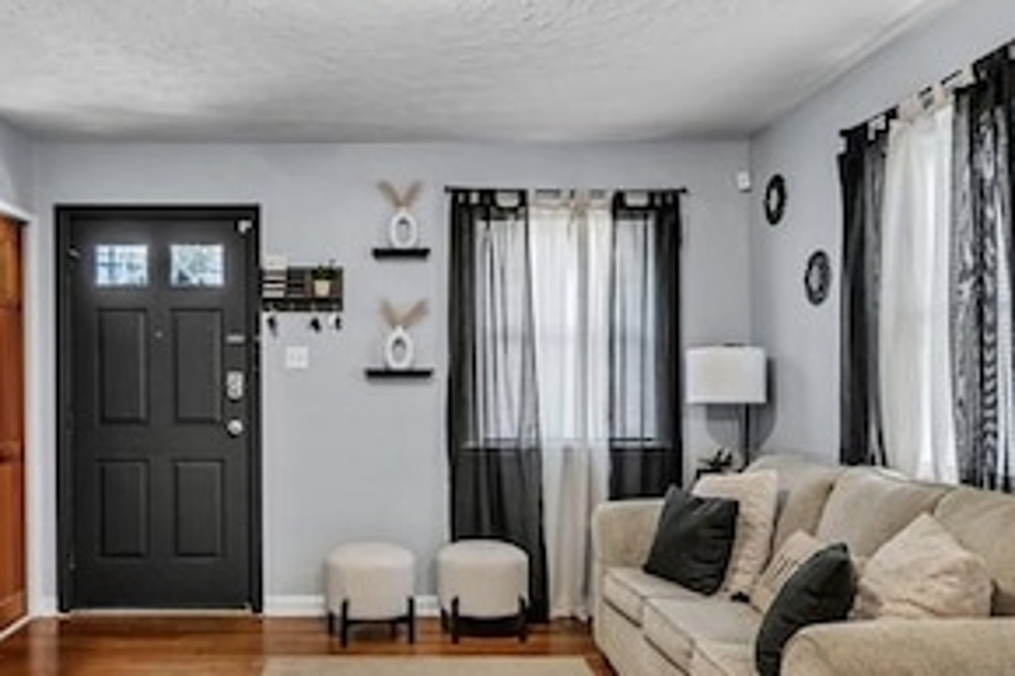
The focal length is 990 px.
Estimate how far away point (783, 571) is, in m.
3.49
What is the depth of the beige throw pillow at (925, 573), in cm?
262.3
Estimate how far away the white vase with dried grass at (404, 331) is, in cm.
526.6
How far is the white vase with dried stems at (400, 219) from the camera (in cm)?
525.0
